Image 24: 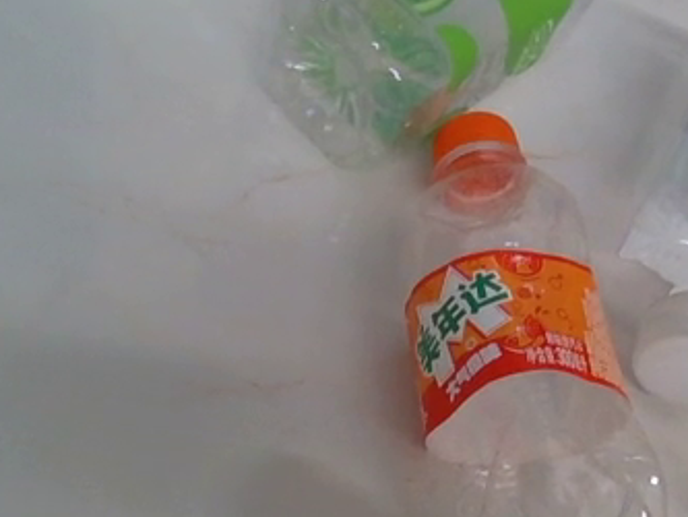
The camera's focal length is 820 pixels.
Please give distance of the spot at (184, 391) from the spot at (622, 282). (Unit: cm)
That's roughly 16.1 cm.
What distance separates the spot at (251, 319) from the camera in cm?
Somewhere near 24.7 cm.
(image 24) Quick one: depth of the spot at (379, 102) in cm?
Estimated at 25.2 cm.
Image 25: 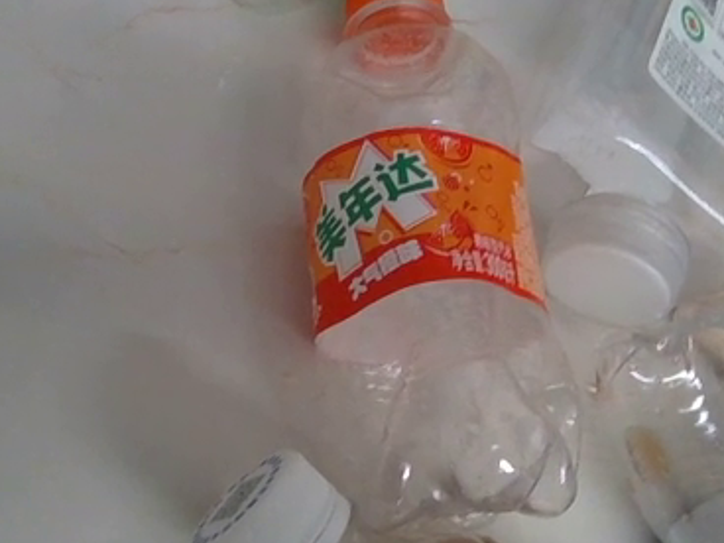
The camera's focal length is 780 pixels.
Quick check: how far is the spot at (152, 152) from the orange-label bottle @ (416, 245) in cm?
Around 7.7 cm.
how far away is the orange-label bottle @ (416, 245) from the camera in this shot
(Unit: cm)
Estimated at 16.9 cm.
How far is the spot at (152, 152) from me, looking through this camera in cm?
The depth is 20.0 cm.
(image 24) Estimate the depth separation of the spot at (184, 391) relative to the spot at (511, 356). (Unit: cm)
Estimated 3.1 cm.
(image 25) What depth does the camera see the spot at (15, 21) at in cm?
Roughly 19.1 cm from the viewpoint.
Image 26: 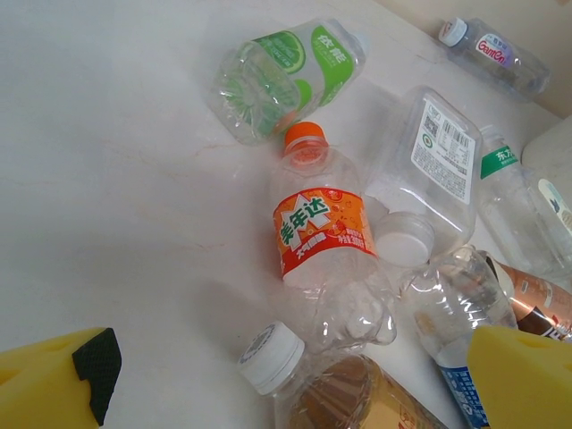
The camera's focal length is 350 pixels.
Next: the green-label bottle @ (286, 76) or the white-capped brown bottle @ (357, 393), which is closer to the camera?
Should be the white-capped brown bottle.
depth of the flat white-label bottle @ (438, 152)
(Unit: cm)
Somewhere near 28.0 cm.
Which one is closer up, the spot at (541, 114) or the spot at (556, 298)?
The spot at (556, 298) is closer.
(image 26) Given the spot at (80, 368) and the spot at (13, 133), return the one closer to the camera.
That would be the spot at (80, 368).
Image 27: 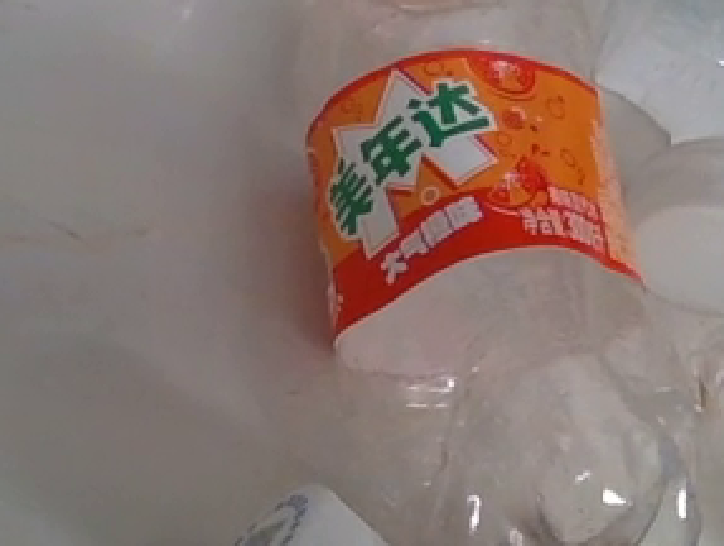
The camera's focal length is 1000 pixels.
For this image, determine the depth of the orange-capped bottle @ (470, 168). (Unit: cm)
I'd estimate 16.3 cm.
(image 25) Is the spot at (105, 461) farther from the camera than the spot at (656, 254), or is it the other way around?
It would be the spot at (656, 254).
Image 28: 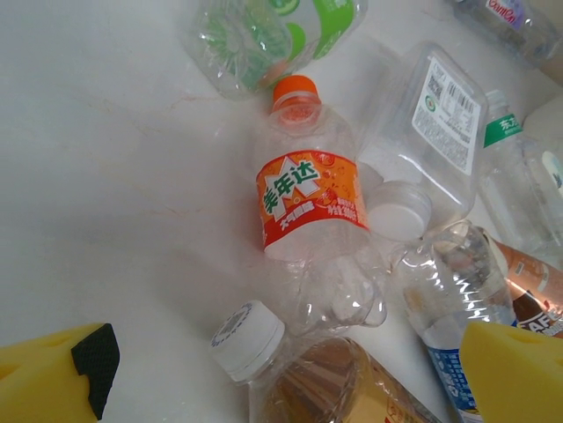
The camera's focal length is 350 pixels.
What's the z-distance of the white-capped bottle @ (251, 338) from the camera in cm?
The depth is 13.5 cm.
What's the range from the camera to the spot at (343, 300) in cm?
That's 15.0 cm.
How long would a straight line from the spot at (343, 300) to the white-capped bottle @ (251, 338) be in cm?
Looks like 4.3 cm.
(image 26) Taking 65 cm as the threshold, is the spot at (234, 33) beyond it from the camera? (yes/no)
No
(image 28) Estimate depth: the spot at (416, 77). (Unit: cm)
Looks like 24.9 cm.
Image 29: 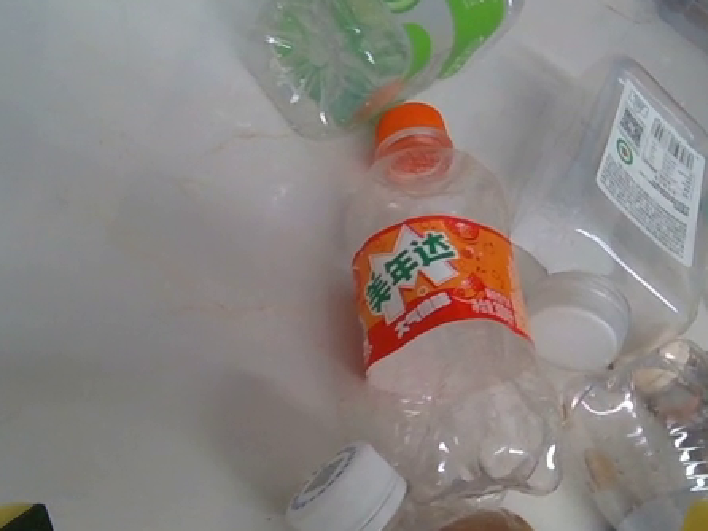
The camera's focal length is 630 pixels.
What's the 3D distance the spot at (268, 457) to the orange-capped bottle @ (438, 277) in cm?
I'd say 7.7 cm.
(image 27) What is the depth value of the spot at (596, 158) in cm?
I'd estimate 18.0 cm.
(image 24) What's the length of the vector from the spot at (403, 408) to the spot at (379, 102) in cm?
About 9.3 cm.
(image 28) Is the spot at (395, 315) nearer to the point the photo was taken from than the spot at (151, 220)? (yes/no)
No
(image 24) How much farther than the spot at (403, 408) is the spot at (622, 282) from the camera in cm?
My estimate is 4.6 cm.
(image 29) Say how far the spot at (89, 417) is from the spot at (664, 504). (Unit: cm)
They're about 19.8 cm apart.
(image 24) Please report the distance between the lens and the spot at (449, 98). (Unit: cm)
The spot at (449, 98) sits about 26.7 cm away.
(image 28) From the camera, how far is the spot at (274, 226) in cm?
17.4 cm from the camera.
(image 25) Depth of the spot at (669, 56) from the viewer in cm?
23.7 cm from the camera.
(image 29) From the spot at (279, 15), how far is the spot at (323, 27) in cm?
2.2 cm
